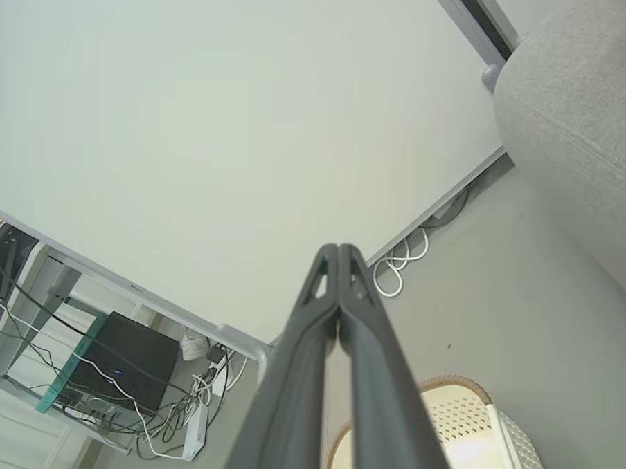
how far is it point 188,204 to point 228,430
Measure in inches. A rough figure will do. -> 31 inches
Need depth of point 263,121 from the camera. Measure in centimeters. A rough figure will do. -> 70 centimeters
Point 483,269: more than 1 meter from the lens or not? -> no
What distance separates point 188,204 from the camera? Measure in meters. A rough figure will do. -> 0.81 meters
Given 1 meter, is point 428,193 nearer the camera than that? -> yes
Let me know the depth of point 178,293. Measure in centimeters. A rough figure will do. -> 96 centimeters
